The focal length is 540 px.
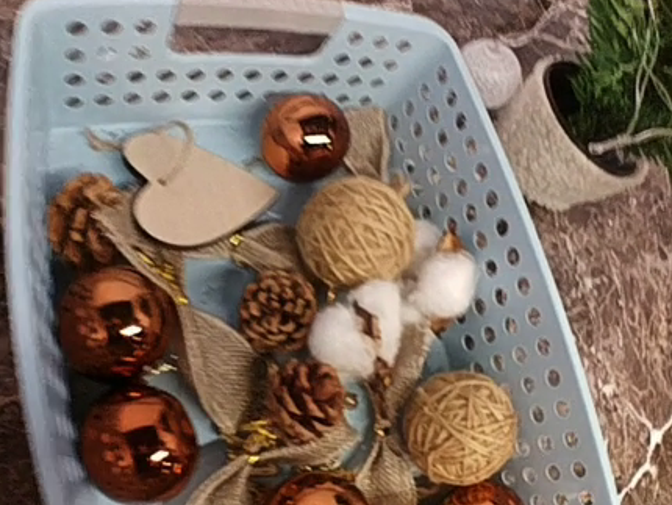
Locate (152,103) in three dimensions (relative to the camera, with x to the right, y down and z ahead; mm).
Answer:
(-92, -75, 252)

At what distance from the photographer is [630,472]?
0.315 metres

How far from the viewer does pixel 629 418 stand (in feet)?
1.094

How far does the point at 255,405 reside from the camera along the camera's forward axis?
8.92 inches

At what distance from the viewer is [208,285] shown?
247mm

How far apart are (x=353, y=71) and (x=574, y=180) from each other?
16.6 centimetres

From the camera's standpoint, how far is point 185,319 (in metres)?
0.212

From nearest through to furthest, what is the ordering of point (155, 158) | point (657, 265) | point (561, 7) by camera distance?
point (155, 158), point (657, 265), point (561, 7)

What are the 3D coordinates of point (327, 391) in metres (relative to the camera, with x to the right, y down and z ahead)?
(-0.004, 0.056, 0.211)

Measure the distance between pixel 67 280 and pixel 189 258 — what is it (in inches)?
2.24

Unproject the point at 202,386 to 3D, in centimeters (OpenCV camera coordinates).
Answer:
(-5.5, 5.4, 20.9)

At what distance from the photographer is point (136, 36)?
0.210m

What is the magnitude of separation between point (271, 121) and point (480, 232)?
0.116 meters

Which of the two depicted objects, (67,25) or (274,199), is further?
(274,199)

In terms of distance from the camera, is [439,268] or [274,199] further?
[274,199]

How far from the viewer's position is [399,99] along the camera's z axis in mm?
302

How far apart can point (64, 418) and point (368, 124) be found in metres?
0.222

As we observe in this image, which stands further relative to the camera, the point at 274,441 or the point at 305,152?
the point at 305,152

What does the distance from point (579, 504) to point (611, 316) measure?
0.646 ft

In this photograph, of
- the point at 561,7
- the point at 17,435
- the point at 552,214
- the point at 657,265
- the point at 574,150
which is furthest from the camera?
the point at 561,7

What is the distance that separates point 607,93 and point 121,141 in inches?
10.90

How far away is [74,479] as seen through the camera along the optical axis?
14.6cm

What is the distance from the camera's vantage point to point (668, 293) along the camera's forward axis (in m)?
0.413
